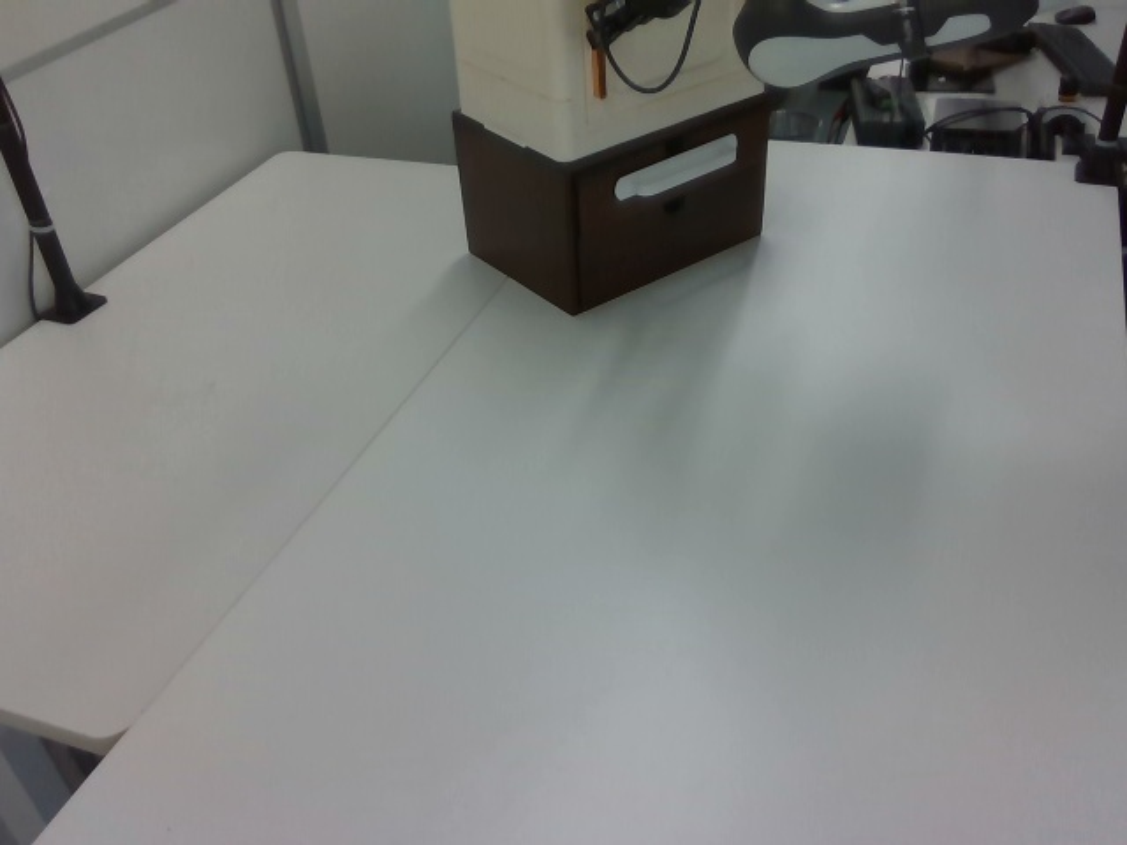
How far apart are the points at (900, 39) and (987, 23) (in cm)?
7.0
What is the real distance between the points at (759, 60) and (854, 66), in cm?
8.5
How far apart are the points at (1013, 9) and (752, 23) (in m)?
0.218
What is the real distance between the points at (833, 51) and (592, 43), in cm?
35.0
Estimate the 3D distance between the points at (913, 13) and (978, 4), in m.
0.051
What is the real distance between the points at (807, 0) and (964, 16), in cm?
13.5
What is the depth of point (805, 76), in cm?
98.6
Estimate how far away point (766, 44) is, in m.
0.966
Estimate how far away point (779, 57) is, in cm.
96.9
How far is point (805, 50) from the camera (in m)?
0.959
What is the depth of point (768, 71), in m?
0.988
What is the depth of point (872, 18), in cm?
92.2
